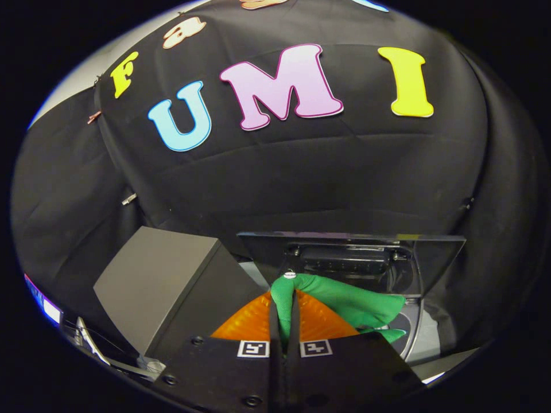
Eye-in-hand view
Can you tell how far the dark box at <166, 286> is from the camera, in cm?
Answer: 25.2 cm
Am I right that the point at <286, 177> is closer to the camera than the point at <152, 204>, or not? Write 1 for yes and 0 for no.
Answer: 1
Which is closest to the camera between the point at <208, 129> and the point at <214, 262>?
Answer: The point at <214, 262>
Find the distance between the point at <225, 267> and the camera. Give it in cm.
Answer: 34.1 cm
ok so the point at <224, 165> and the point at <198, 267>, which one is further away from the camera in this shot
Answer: The point at <224, 165>
